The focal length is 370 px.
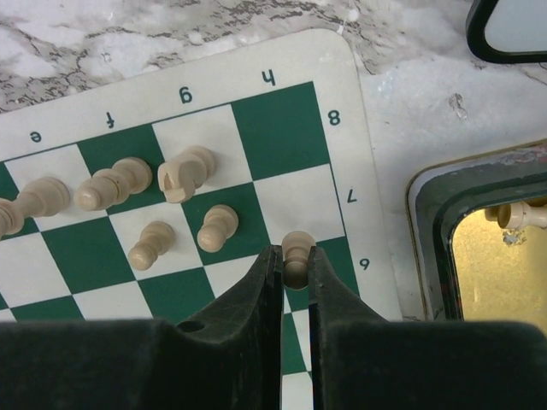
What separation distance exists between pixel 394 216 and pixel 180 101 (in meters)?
0.112

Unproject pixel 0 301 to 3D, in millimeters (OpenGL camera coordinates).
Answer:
(-145, -52, -212)

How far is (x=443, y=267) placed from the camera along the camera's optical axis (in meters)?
0.131

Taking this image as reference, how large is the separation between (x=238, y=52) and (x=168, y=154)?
56 mm

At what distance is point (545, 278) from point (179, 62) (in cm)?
20.4

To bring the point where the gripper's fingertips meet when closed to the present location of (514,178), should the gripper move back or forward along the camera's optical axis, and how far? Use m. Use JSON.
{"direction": "back", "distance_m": 0.026}

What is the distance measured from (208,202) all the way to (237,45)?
0.236ft

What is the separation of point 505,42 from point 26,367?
0.500 ft

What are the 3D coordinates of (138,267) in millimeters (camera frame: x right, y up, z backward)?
(-58, -27, -167)

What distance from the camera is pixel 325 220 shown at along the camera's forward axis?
7.06 inches

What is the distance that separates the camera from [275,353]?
9.0 cm

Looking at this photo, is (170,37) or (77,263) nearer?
(170,37)

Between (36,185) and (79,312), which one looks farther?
(79,312)

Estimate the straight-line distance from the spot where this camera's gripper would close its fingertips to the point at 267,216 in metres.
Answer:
0.038

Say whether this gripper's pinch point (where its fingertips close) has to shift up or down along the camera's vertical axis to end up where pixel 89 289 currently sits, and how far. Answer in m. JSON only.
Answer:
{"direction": "down", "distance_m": 0.025}

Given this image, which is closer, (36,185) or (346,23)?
(346,23)

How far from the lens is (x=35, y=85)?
6.83 inches

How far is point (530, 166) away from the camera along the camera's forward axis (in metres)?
0.130

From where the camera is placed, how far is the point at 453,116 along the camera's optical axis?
15.8cm

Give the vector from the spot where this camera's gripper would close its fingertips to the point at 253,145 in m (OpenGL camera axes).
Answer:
(-0.019, 0.047, -0.022)

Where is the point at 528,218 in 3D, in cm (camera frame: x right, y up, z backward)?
(11.3, -0.6, -15.3)

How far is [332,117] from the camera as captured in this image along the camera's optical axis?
0.536ft

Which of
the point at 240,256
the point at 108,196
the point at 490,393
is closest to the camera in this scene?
the point at 490,393

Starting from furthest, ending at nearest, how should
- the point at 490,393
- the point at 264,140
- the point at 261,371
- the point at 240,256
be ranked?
the point at 240,256
the point at 264,140
the point at 261,371
the point at 490,393

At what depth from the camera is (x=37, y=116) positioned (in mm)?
177

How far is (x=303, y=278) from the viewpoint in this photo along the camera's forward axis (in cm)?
12.8
